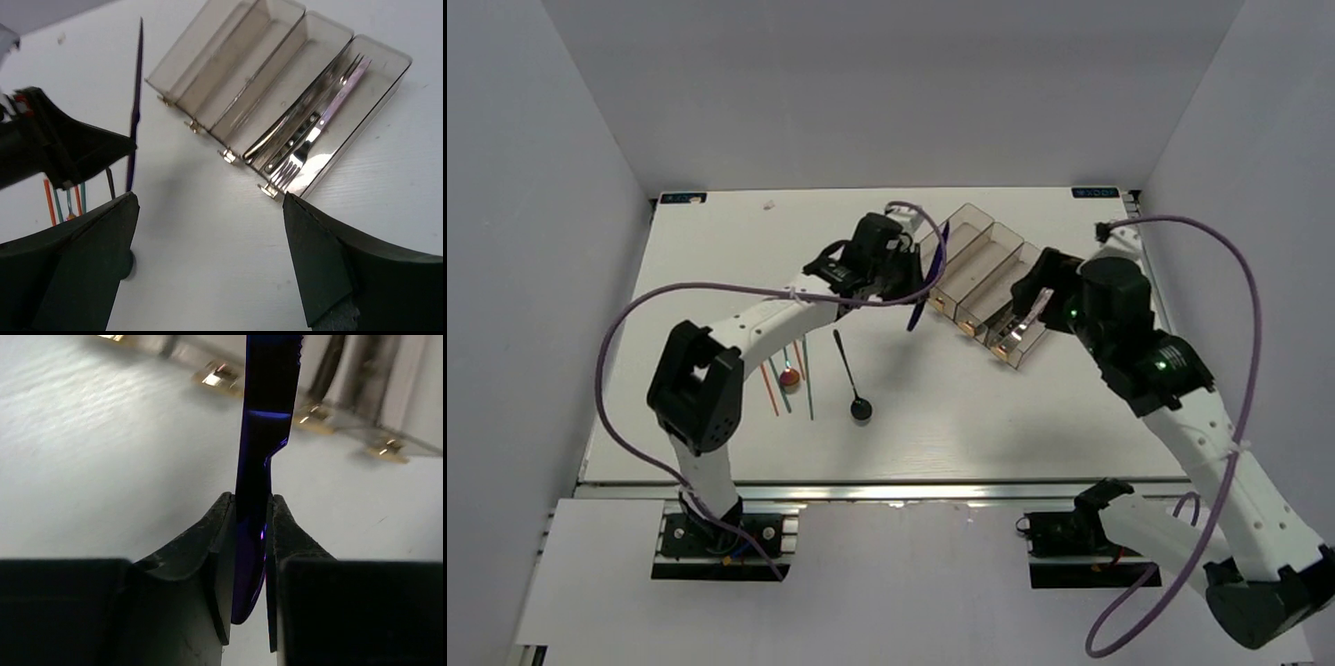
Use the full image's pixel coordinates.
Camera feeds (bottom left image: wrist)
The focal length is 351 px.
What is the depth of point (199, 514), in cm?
28.2
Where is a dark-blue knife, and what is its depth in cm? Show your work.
Pixel: (274, 353)
Opposite edges: (241, 432), (288, 435)
Span in the image = √((288 − 241)² + (435 − 432)²) = 47 px
Real span ≈ 1.8 cm
Distance = focal length × real span ÷ span in the image = 351 × 1.8 ÷ 47 = 13.4 cm
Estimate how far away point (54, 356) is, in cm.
23.7
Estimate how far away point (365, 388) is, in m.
0.330
